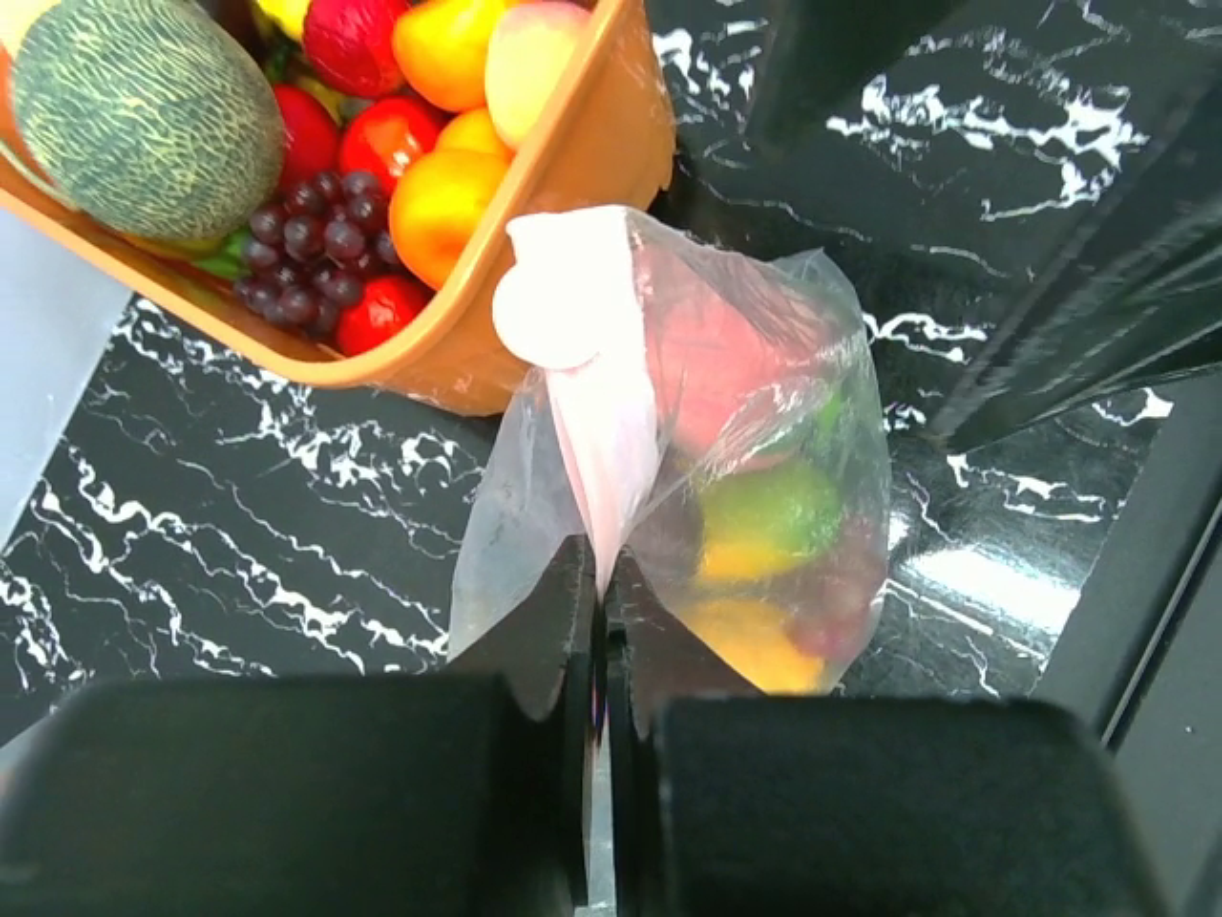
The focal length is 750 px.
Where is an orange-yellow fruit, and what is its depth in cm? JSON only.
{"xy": [447, 190], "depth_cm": 35.2}
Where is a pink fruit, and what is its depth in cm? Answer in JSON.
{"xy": [346, 39], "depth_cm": 41.7}
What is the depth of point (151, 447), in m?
0.575
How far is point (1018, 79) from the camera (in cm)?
41.5
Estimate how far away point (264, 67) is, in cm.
46.4
